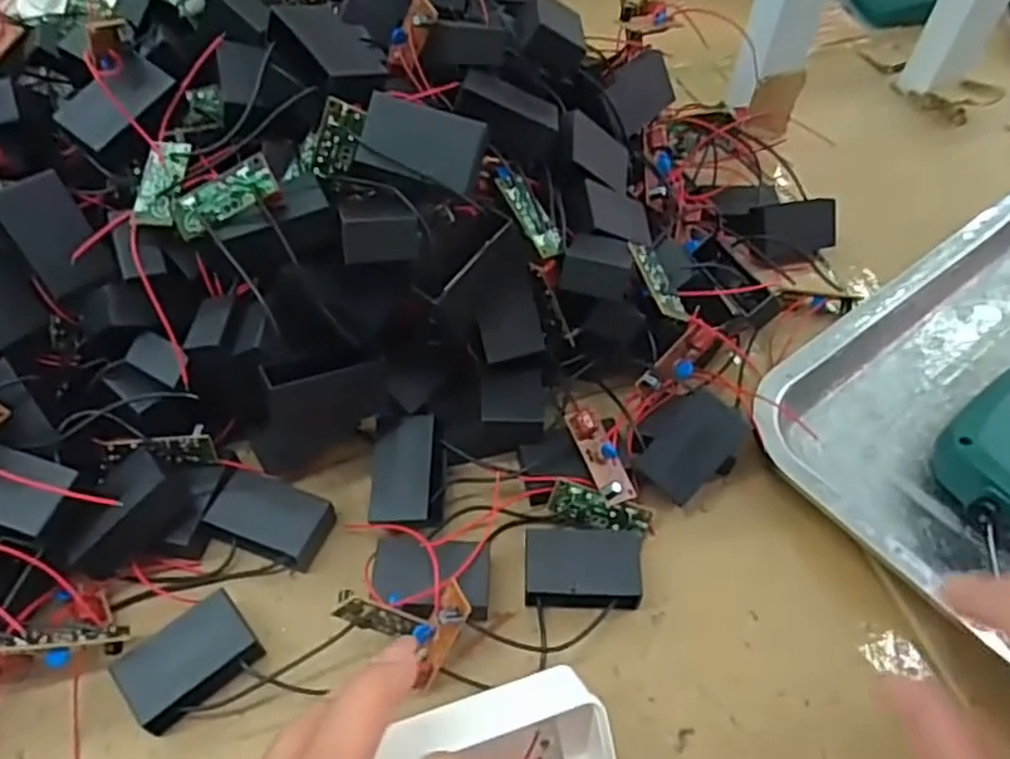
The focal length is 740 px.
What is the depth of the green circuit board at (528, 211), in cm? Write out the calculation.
Endpoints: (497, 166), (558, 256)
True span: about 5.0 cm
Apparent span = sqrt((558 - 497)^2 + (256 - 166)^2) = 109 px
Distance = focal length * true span / apparent span = 740 * 5.0 / 109 = 33.9 cm
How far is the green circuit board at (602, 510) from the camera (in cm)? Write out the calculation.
Endpoints: (549, 499), (651, 522)
True span: about 4.7 cm
Apparent span = sqrt((651 - 549)^2 + (522 - 499)^2) = 105 px
Distance = focal length * true span / apparent span = 740 * 4.7 / 105 = 33.1 cm
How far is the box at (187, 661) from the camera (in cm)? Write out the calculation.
Endpoints: (126, 704), (247, 621)
True span: about 5.7 cm
Apparent span = sqrt((247 - 126)^2 + (704 - 621)^2) = 147 px
Distance = focal length * true span / apparent span = 740 * 5.7 / 147 = 28.7 cm
